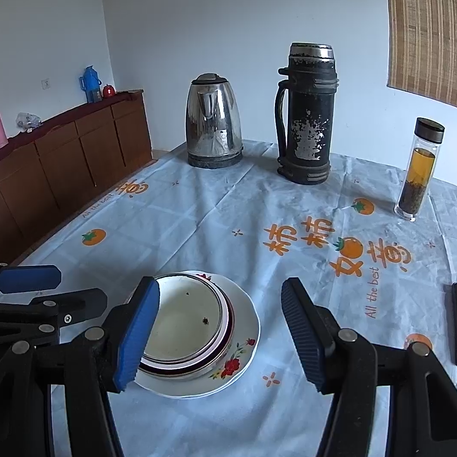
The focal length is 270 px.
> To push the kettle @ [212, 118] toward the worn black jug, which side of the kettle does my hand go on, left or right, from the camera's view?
Left
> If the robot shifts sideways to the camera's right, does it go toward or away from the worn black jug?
Toward
